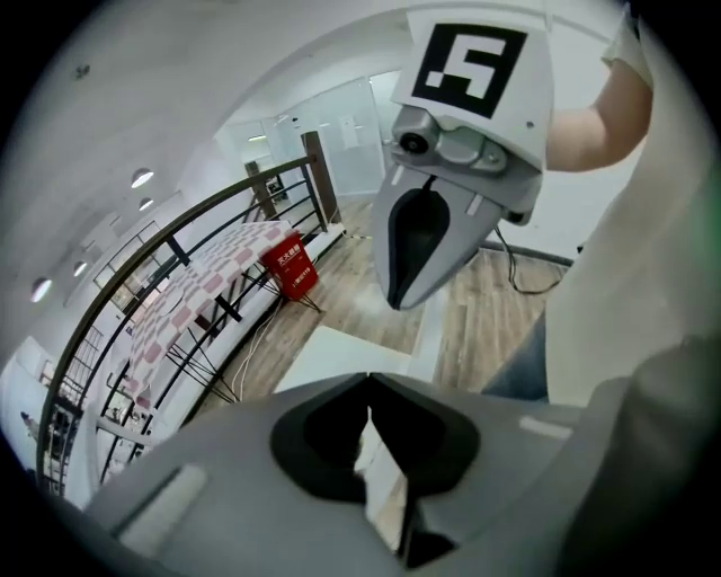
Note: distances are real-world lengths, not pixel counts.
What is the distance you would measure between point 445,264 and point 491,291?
1346mm

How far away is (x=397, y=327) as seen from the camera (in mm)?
1069

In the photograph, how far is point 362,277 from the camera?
1493mm

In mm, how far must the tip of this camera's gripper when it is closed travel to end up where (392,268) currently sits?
71

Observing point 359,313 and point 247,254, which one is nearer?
point 247,254

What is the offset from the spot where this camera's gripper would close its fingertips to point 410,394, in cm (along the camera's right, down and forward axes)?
(1.4, -0.3, -3.9)

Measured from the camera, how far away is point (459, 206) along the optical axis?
8.8cm

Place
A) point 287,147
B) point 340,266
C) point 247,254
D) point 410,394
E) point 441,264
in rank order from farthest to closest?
point 287,147 → point 340,266 → point 247,254 → point 441,264 → point 410,394

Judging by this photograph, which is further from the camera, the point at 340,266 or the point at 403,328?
the point at 340,266

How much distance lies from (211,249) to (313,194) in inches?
48.55

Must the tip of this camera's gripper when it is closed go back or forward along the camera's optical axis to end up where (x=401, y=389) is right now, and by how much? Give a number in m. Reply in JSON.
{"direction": "back", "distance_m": 0.031}

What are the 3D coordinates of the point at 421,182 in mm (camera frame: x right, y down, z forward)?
(39, -72, 101)

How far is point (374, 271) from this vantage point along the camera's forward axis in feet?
5.01

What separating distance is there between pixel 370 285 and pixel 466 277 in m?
0.80

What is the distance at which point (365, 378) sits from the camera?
10.0 cm

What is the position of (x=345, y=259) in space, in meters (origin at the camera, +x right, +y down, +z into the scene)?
(-0.196, -0.293, 1.741)

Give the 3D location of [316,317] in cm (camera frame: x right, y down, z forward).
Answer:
(-36.9, 22.6, 126.3)

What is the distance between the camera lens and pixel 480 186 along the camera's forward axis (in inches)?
2.99

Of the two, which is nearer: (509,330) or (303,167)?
(509,330)

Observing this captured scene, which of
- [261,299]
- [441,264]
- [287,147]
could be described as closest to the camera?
[441,264]

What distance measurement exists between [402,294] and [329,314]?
1189 millimetres

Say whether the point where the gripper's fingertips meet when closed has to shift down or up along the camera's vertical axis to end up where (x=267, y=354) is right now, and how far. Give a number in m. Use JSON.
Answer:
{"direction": "down", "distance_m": 0.434}

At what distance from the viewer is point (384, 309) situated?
3.918 ft

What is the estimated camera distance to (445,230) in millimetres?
95

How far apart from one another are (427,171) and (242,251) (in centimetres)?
80.1

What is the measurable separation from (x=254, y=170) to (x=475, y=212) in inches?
126.08

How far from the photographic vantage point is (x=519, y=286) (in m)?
1.05
